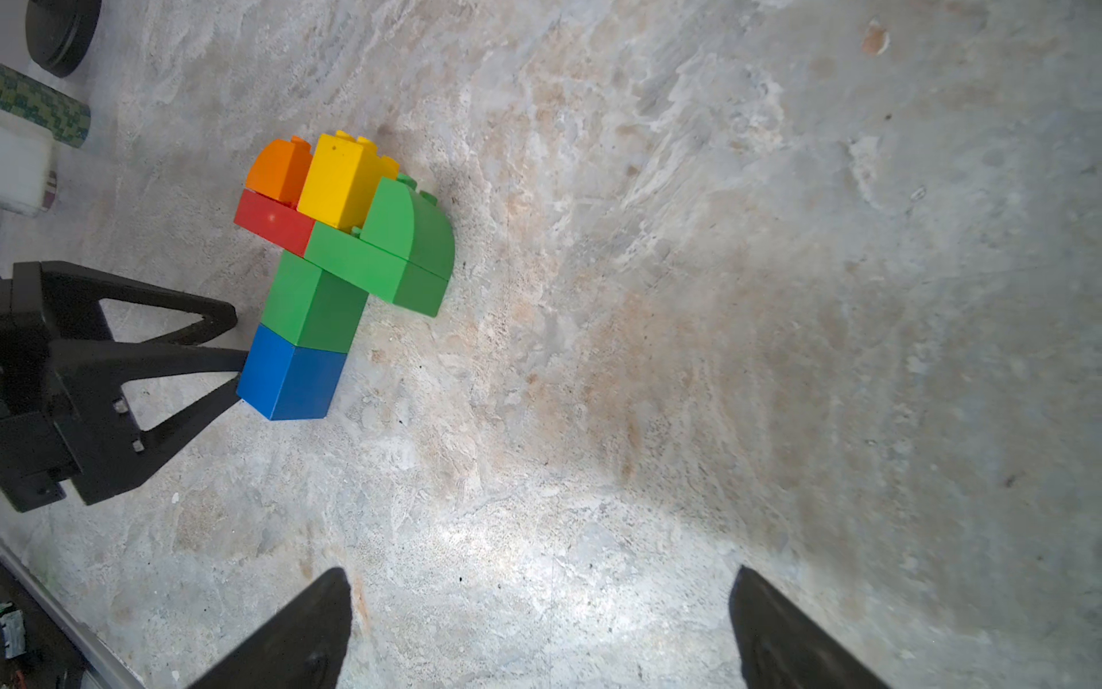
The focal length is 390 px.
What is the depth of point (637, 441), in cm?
16.1
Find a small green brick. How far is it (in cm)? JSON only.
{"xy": [315, 307], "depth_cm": 20.0}
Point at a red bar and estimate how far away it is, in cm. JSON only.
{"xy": [273, 221], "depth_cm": 20.7}
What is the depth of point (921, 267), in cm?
13.0
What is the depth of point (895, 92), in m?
0.136
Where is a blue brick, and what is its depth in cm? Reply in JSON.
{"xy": [288, 376], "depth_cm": 20.4}
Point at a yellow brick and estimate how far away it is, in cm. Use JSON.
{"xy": [346, 168], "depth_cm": 18.6}
